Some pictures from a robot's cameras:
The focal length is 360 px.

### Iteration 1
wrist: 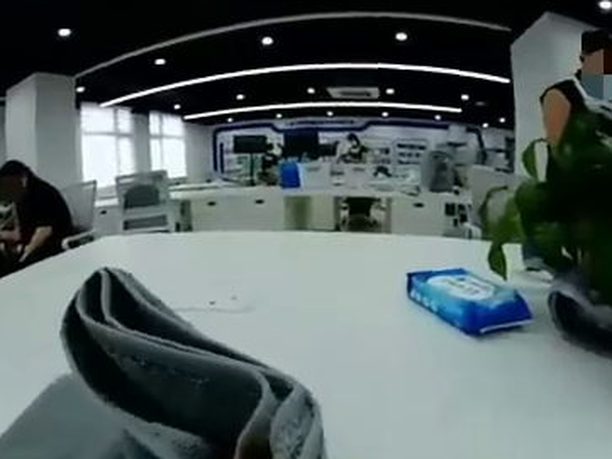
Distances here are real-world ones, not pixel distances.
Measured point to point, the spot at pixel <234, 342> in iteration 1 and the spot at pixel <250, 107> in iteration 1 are 596 centimetres apart.
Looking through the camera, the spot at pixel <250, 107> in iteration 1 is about 584 centimetres away.

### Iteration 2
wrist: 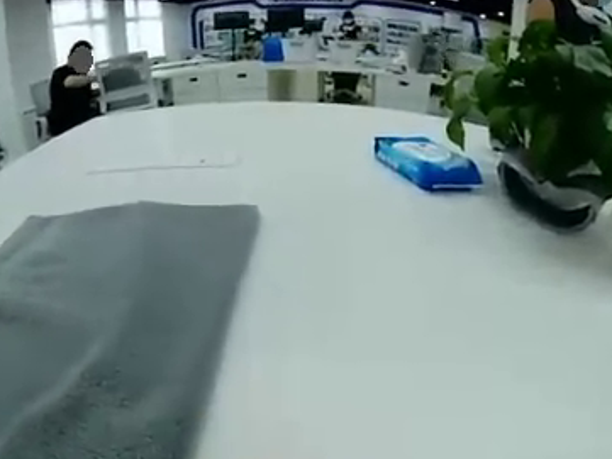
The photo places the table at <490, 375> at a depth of 21 centimetres.
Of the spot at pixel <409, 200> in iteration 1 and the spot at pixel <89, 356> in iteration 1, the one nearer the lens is the spot at pixel <89, 356> in iteration 1.
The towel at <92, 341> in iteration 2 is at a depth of 23 centimetres.
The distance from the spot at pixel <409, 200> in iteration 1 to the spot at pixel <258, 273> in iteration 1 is 218 centimetres.
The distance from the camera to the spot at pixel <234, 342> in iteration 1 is 38 centimetres.
